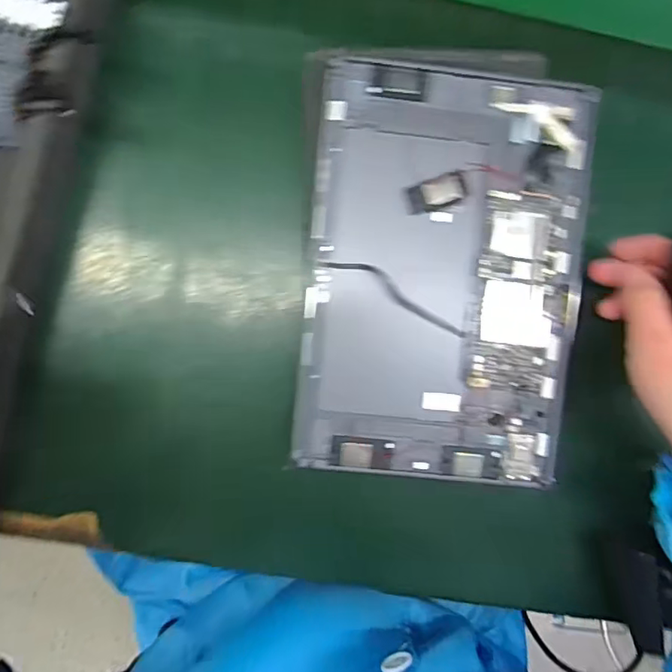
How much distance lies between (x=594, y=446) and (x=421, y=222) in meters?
0.20

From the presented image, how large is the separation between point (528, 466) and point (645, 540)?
84mm

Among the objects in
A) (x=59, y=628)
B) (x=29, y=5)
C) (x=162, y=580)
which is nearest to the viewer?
(x=29, y=5)

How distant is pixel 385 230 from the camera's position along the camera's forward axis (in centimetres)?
34.9

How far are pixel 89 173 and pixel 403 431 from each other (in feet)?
0.85

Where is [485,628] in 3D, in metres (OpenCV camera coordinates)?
(0.135, 0.264, 0.501)

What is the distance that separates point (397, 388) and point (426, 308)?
0.05m

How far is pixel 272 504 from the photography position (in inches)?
20.01

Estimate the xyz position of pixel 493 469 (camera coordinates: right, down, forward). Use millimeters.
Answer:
(102, 86, 358)

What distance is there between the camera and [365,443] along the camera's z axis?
0.35 metres

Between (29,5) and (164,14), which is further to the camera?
(164,14)

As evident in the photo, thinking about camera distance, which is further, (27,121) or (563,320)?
(563,320)

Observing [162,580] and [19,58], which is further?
[162,580]

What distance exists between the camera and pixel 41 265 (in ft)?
1.13

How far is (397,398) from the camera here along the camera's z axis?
35.7 centimetres

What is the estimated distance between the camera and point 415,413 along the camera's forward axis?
0.36 metres

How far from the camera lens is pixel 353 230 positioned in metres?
0.35

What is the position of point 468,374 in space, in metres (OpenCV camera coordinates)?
(0.085, 0.025, 0.356)

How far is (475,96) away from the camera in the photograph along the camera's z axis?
1.136ft

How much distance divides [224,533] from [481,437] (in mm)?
263

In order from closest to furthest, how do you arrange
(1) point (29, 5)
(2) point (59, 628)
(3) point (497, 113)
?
(1) point (29, 5), (3) point (497, 113), (2) point (59, 628)

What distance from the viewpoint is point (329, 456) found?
13.77 inches

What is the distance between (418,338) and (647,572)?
0.20 metres
